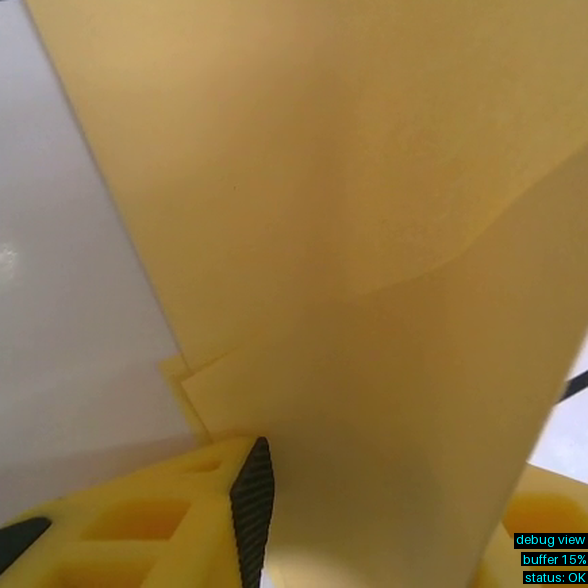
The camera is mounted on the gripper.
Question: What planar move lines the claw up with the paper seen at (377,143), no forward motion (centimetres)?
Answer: 0.6 to the right, 4.9 up

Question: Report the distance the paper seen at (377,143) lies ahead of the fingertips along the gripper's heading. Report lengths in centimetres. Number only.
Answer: 2.7

